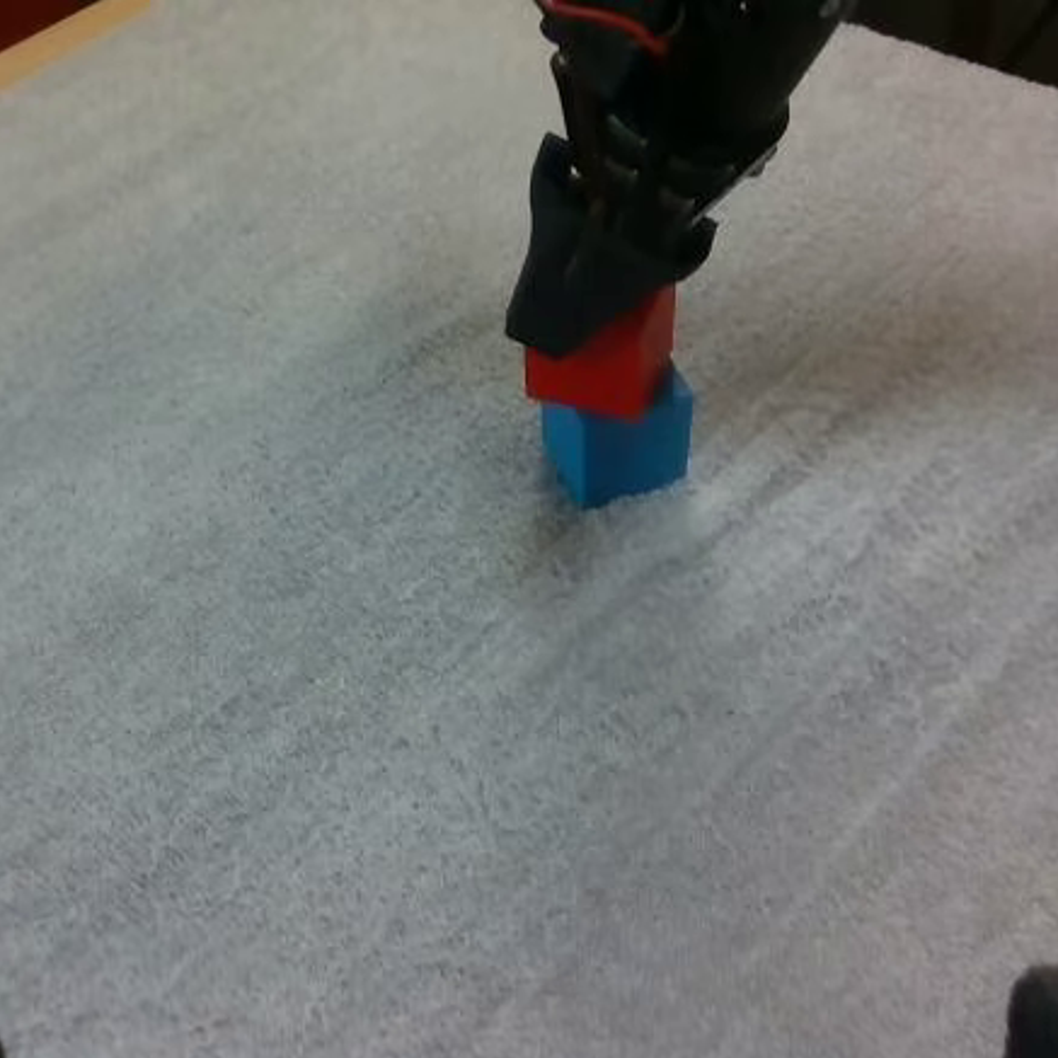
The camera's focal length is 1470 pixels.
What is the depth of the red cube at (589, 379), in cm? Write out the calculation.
Physical span ~ 4.1 cm
Edge pixels: (540, 402), (672, 343)
Span in the image = sqrt((672 - 540)**2 + (402 - 343)**2) = 145 px
Distance from the camera = focal length * physical span / span in the image = 1470 * 4.1 / 145 = 41.6 cm
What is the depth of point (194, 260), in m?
0.556
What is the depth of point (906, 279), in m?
0.509
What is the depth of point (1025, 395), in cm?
46.9
